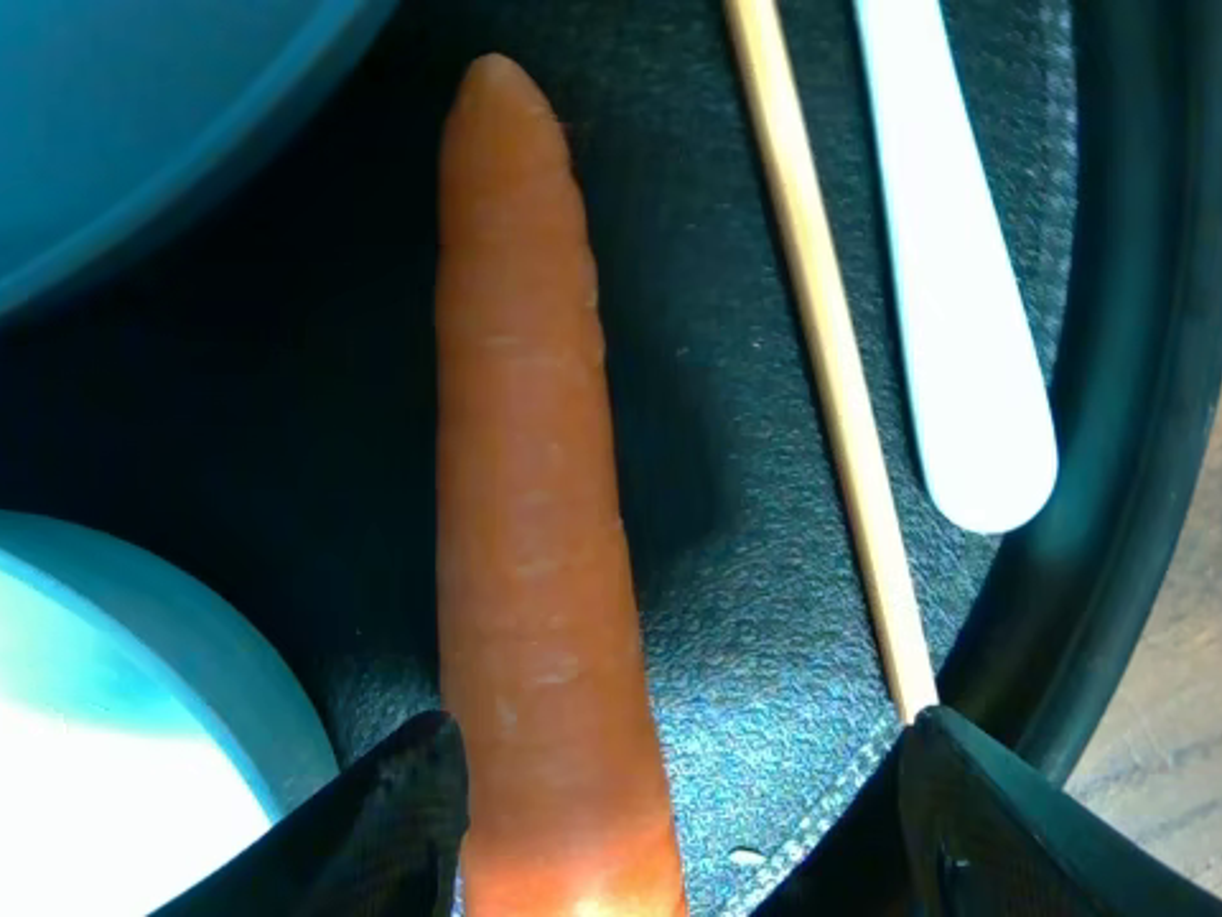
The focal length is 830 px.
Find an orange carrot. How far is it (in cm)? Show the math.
Pixel: (530, 408)
Endpoints: (437, 501), (615, 482)
Apparent span = √((615 − 437)² + (501 − 482)²) = 179 px
Physical span ≈ 2.1 cm
Distance = focal length × physical span / apparent span = 830 × 2.1 / 179 = 9.7 cm
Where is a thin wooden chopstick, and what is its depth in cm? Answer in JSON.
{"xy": [910, 666], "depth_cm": 13.2}
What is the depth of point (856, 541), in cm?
13.1
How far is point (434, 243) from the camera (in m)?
0.120
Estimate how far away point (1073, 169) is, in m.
0.131
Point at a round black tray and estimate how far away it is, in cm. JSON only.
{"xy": [197, 416], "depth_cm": 11.7}
